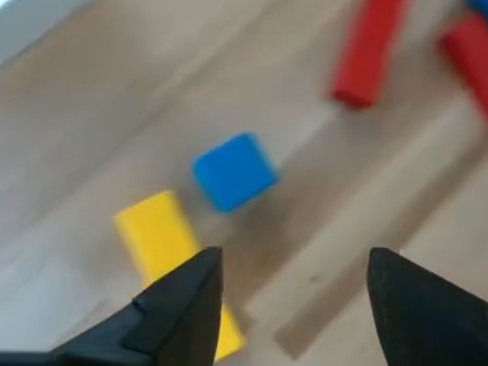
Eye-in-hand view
[request] Which gripper side, left or right, should face the red block at pixel (469, 43) for a sideways push, as the camera sees it?
[reply] right
[request] A gripper heading camera-left to come level with the red block at pixel (469, 43) halts here. Which error is this, stopped short or overshot?
[reply] overshot
[request] When adding a border on one side to centre the yellow block at pixel (154, 228), which side gets the border, left or right?
[reply] left
[request] To put a marker next to the yellow block at pixel (154, 228) on the side farthest from the small blue cube at pixel (235, 174), should it go on the right or left of the yellow block at pixel (154, 228) in the photo?
[reply] left
[request] After rotating the image 180 degrees, would the red block at pixel (469, 43) be shown lower than the yellow block at pixel (154, 228)?
[reply] yes
